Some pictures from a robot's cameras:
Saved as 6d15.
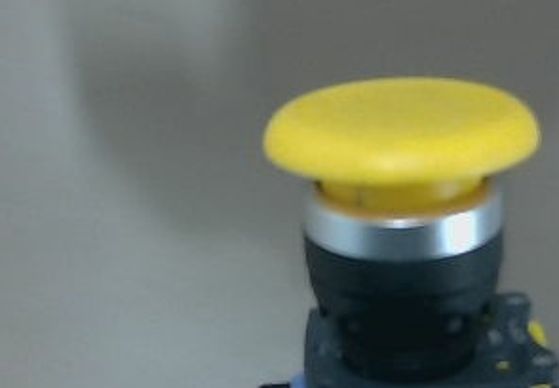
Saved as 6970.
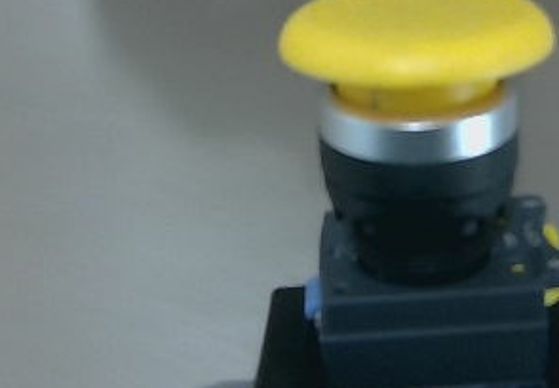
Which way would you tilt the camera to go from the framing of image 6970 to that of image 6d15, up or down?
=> Up.
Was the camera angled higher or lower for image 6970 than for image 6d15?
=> Lower.
